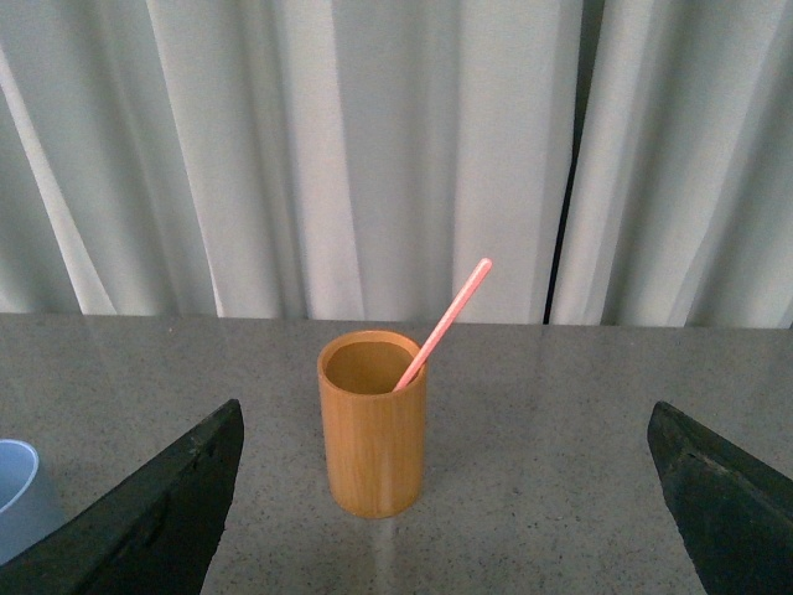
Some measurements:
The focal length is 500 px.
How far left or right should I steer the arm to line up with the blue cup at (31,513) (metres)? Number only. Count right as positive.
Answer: -0.233
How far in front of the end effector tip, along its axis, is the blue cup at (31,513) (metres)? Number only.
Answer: 0.119
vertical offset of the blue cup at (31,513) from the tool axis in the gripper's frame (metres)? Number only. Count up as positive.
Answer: -0.192
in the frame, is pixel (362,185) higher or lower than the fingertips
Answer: higher
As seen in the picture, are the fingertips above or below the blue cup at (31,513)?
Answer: above
